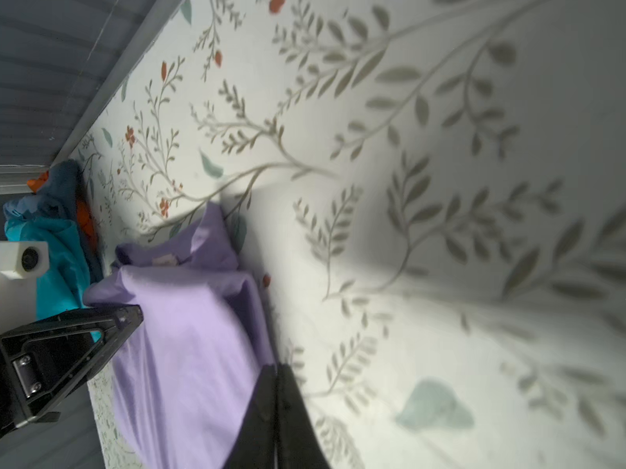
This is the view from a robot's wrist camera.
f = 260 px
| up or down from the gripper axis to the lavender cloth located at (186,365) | down |
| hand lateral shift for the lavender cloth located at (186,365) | left: 7 cm |
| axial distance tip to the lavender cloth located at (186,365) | 7 cm |
